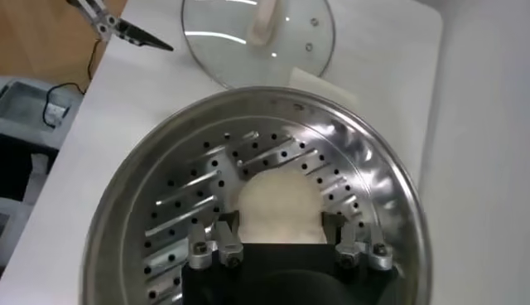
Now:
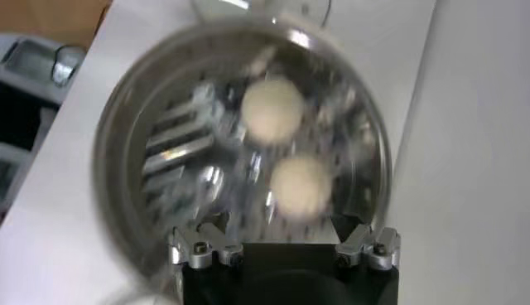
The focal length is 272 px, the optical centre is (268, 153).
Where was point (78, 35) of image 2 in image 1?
[70, 71]
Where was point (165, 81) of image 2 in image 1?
[164, 156]
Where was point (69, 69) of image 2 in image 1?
[62, 108]
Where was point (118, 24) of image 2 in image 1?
[110, 77]
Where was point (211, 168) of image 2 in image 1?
hidden
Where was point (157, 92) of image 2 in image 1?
[156, 169]
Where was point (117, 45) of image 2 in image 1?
[109, 100]
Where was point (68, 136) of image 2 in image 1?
[57, 204]
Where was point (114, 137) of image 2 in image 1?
[107, 238]
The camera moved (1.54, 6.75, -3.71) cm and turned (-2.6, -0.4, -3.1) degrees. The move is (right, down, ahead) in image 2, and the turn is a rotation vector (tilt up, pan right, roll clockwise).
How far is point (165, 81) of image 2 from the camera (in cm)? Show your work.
In image 1: (164, 156)
Lens distortion: small
With the camera's turn undone = (164, 156) rotated by (2.6, 0.4, 3.1) degrees = (166, 138)
Disparity in y = 138 - 81 = 57 px
Pixels from centre = 138 - 153 = -15 px
Depth = (focal length × move down - pixels from centre × move ahead) / disparity = (272 × 6.75 - (-15) × (-3.71)) / 57 = (1836 - 55.65) / 57 = 1780.35 / 57 = 31.2 cm
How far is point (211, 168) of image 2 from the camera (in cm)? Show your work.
In image 1: hidden, so can't triangulate
Estimated depth ≈ 32.4 cm
